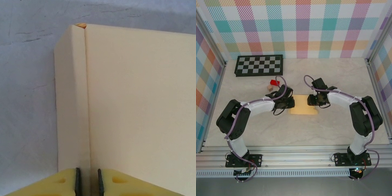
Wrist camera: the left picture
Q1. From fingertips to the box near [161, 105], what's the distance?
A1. 49 mm.

